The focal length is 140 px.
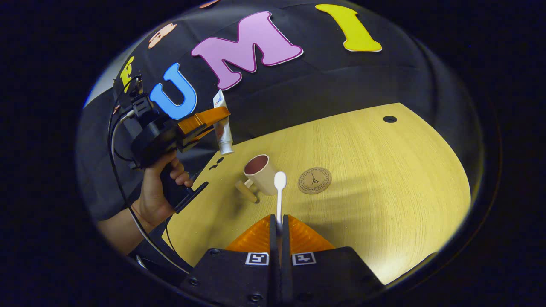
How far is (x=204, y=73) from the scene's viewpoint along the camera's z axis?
0.41 metres

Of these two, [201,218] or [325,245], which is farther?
[201,218]

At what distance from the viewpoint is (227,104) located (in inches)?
21.65

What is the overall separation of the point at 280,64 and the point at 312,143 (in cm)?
35.0

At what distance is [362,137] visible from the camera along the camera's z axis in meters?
0.36

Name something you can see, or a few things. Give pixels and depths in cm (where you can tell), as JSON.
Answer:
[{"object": "white toothbrush", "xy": [279, 194]}, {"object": "round brown coaster", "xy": [315, 180], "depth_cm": 33.5}, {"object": "beige cup", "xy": [261, 174], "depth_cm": 31.5}, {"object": "toothpaste", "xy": [222, 128]}]

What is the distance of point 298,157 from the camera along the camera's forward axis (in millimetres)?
444

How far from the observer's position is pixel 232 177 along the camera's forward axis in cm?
53.5

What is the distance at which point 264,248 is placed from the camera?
0.07 metres

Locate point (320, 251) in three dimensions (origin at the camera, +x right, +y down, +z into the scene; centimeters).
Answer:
(2.8, 6.5, 6.2)

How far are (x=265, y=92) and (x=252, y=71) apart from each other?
115 millimetres

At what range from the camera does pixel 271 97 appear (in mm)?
512

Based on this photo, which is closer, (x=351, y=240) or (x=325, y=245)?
(x=325, y=245)

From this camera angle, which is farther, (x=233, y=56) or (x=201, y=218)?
(x=201, y=218)

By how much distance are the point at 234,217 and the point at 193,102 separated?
592mm

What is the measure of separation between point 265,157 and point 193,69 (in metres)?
0.52

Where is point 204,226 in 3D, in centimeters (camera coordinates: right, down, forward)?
(-25.2, 28.5, 39.5)

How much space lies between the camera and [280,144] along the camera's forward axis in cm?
55.7
